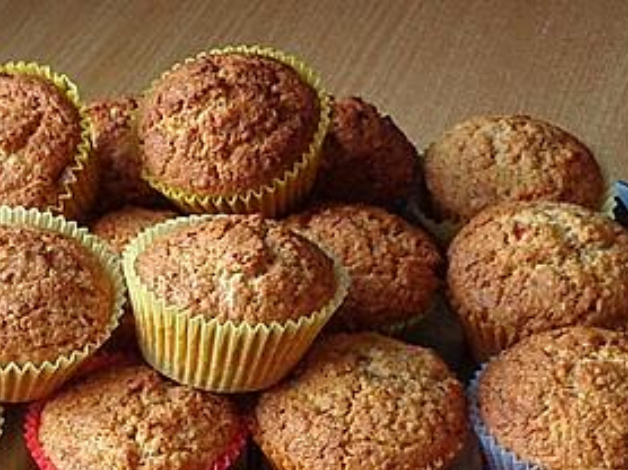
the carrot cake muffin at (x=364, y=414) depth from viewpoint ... 72.0 centimetres.
